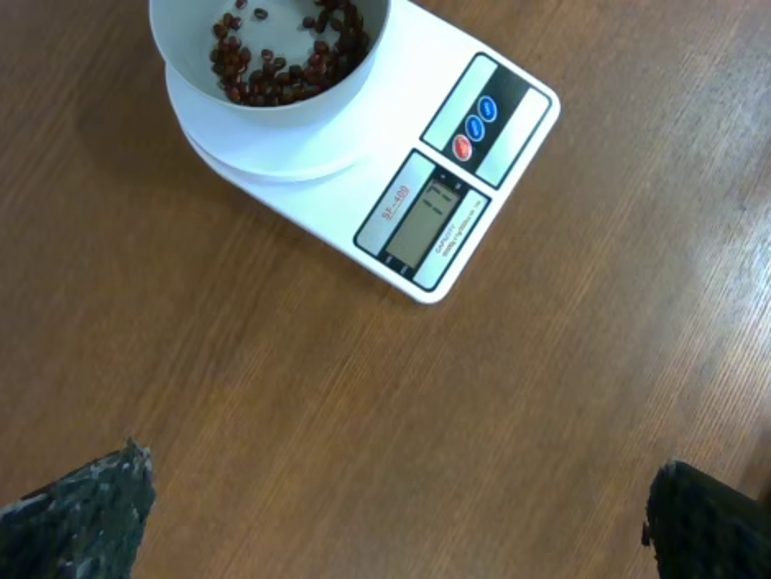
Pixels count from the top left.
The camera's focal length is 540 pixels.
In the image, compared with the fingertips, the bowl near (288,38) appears higher.
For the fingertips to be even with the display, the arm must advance 0.236 meters.
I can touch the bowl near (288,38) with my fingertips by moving 0.068 meters left, 0.071 meters up and 0.267 meters forward.
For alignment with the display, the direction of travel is right.
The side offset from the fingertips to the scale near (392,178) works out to 0.009 meters left.
